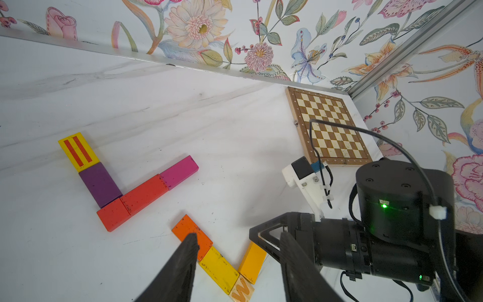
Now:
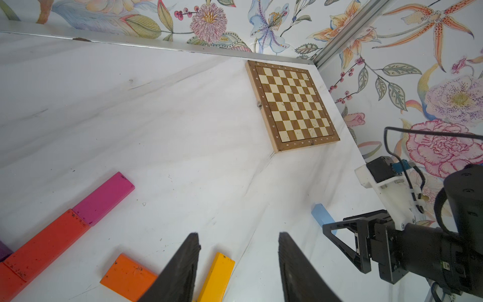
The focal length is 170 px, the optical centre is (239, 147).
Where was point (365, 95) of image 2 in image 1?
[402, 125]
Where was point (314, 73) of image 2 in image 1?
[348, 102]
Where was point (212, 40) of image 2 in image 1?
[259, 70]
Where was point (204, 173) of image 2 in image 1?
[247, 170]
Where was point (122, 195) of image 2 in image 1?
[190, 173]
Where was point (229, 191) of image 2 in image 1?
[266, 189]
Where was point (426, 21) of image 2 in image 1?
[465, 60]
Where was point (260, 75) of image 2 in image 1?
[298, 99]
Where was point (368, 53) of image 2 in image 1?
[404, 87]
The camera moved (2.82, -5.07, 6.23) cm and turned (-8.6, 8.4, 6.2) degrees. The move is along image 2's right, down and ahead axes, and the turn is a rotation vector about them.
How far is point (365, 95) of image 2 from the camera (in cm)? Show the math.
In image 1: (402, 125)
Lens distortion: small
Without the rotation = (402, 125) rotated by (8.6, -8.4, -6.2) degrees = (360, 87)
Disparity in y = 87 − 95 = -8 px, too small to triangulate
Depth ≈ 57.5 cm
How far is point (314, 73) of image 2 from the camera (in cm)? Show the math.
In image 1: (348, 102)
Lens distortion: small, but non-square pixels can throw off triangulation
Depth ≈ 59.0 cm
